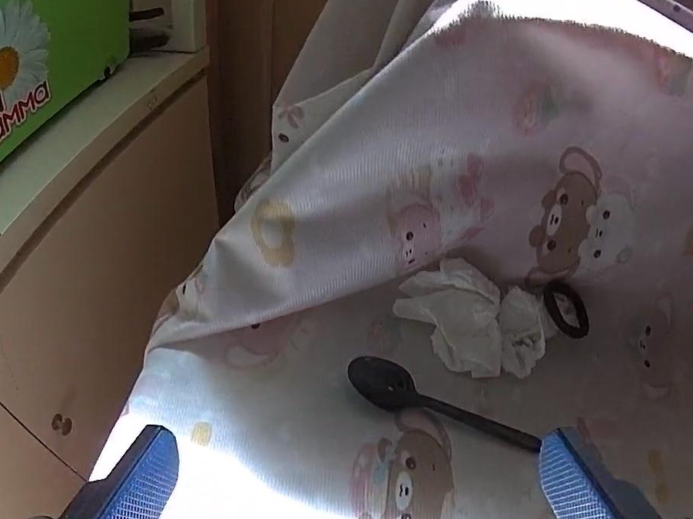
Does the white tissue at <482, 331> measure less than 3 cm from side to side? True or false? -> False
From end to end, how long is the white tissue at <482, 331>? -> 9.7 cm
Which has the lower depth value, the cloth at <533, 117> or the white tissue at <482, 331>? -> The cloth
